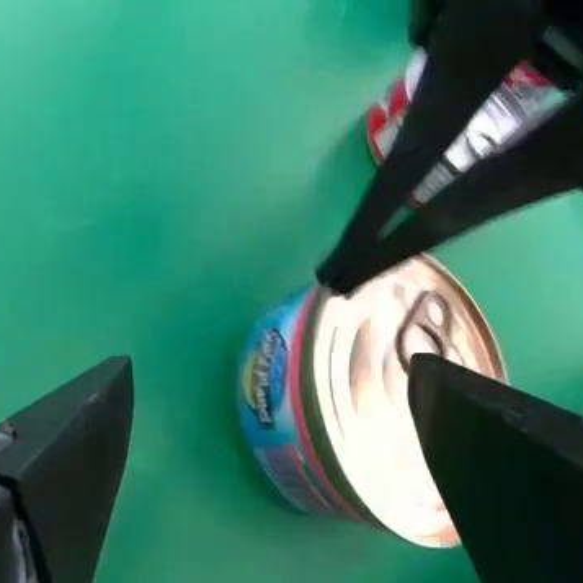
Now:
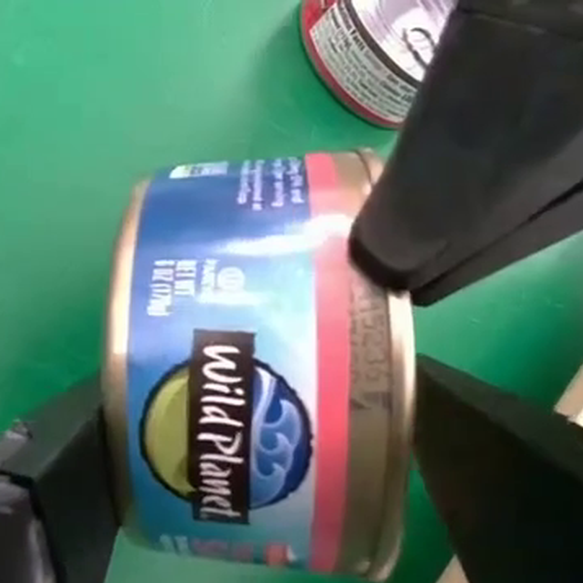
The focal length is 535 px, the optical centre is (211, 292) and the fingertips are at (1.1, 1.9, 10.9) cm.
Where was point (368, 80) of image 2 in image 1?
[429, 180]
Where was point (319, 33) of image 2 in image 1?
[384, 140]
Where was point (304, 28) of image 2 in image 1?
[369, 136]
